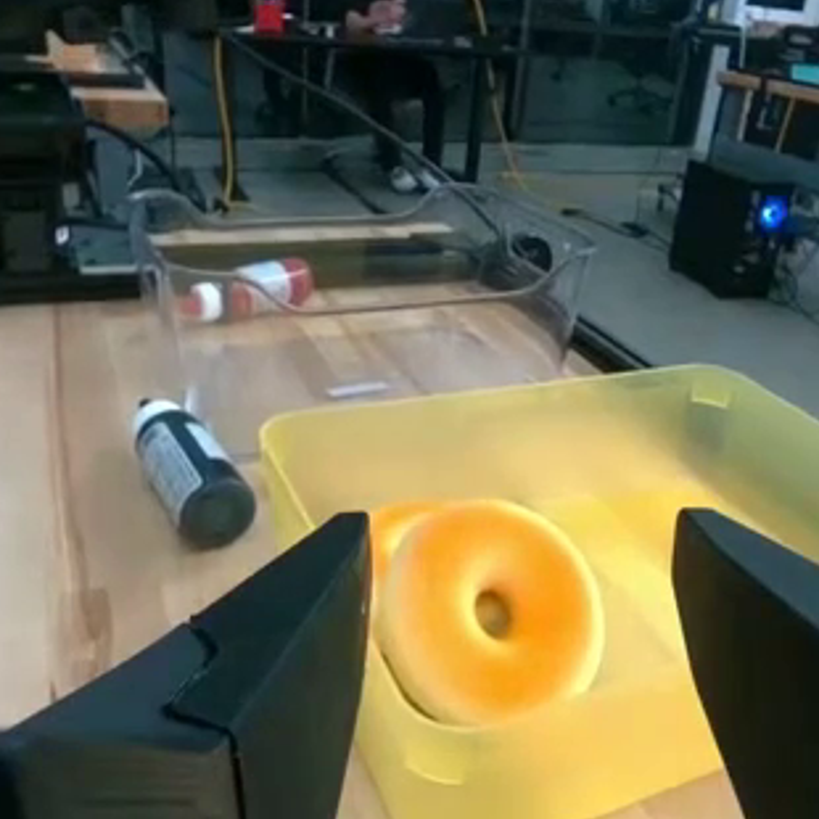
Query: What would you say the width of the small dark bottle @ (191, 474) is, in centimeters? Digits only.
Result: 3.4
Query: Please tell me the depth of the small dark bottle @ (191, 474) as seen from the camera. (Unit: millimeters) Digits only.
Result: 381
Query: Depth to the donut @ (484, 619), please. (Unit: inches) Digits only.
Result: 11.9
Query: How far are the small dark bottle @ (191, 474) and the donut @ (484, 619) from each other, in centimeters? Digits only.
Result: 15.7
